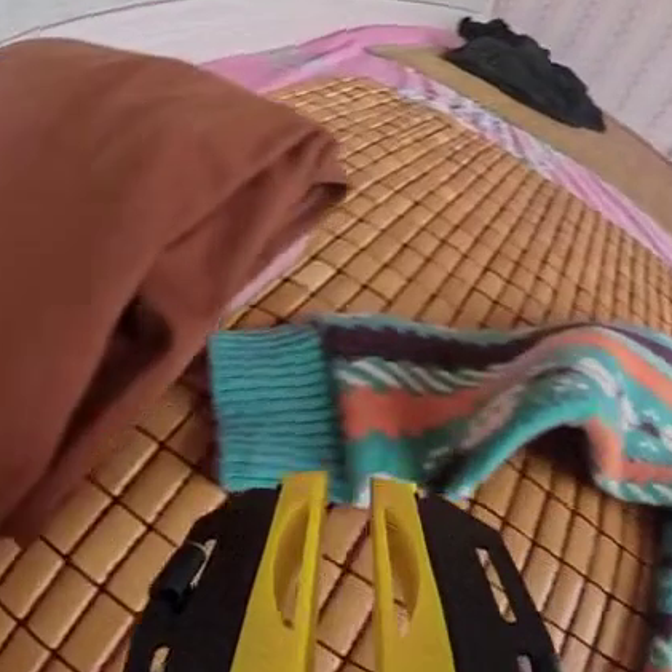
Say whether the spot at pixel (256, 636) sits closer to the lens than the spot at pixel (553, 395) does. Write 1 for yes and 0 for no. 1
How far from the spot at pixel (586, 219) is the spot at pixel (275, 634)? Approximately 69.9 cm.
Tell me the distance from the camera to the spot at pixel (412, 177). 51.8 cm, roughly.
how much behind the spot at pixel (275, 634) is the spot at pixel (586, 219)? I'd say 54.2 cm.
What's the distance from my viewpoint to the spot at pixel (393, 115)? Roughly 64.8 cm.
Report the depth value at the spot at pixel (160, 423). 24.2 cm.
